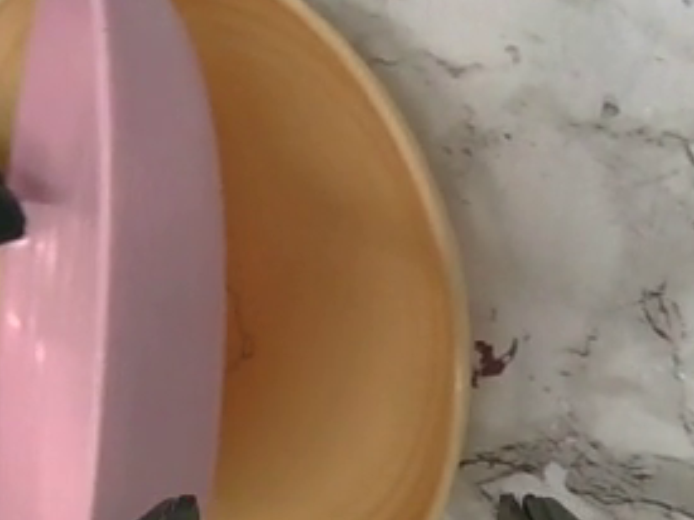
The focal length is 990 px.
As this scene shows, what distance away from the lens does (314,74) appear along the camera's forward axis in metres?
0.254

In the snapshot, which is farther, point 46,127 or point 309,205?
point 46,127

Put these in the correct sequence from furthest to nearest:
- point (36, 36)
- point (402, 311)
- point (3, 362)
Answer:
point (3, 362)
point (36, 36)
point (402, 311)

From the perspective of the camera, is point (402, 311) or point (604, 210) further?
point (402, 311)

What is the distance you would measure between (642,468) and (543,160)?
3.03 inches

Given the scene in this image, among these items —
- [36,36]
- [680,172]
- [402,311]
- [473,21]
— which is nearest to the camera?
[680,172]

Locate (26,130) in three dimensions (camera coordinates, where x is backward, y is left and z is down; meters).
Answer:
(-0.307, 0.095, -0.038)

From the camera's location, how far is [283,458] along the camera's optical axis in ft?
0.934

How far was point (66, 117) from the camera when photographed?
0.953 ft

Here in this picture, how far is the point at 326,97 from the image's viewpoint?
25.4 centimetres

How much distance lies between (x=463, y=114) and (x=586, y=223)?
0.133ft

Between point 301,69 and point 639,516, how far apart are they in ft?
0.456

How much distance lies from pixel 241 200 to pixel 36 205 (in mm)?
68

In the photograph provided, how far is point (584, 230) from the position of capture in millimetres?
231

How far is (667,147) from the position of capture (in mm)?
217

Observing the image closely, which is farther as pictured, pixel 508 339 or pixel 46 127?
pixel 46 127

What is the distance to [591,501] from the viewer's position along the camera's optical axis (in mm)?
240

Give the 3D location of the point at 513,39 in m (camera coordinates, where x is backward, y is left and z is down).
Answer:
(-0.234, -0.039, -0.050)

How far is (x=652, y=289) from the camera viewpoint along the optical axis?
22.4 centimetres

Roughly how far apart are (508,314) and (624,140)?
0.051 metres

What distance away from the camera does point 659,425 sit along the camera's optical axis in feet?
0.745

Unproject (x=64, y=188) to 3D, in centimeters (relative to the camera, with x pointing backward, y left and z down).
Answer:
(-29.5, 8.1, -2.0)

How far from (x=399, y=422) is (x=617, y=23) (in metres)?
0.111
